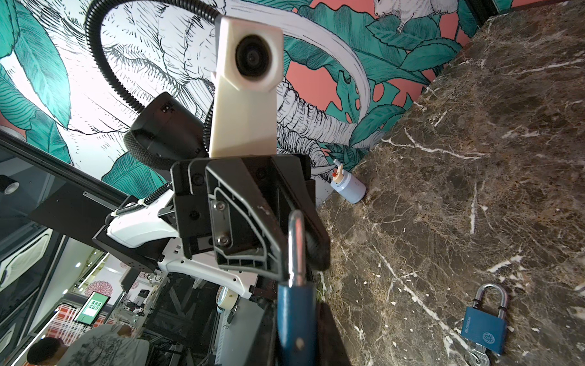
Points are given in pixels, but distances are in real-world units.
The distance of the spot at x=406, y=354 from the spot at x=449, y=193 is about 25.1 centimetres.
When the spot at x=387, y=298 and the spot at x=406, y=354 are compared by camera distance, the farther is the spot at x=387, y=298.
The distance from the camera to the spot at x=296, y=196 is 11.3 centimetres.
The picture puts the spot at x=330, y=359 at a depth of 6.0 centimetres.
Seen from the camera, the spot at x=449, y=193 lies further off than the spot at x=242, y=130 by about 22.6 centimetres.
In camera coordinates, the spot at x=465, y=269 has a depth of 30.0 centimetres.
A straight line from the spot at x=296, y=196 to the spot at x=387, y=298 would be 35.3 centimetres long.
